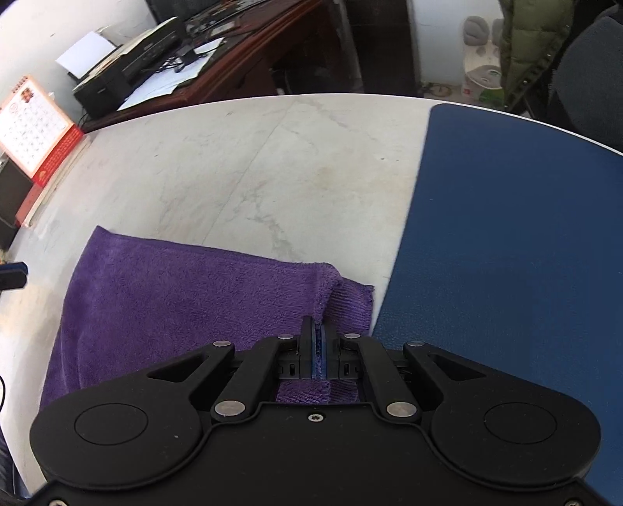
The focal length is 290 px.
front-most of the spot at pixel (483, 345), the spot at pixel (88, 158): the spot at pixel (483, 345)
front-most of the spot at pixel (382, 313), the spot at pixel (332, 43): the spot at pixel (382, 313)
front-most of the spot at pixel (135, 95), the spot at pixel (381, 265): the spot at pixel (381, 265)
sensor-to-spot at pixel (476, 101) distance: 129.9 centimetres
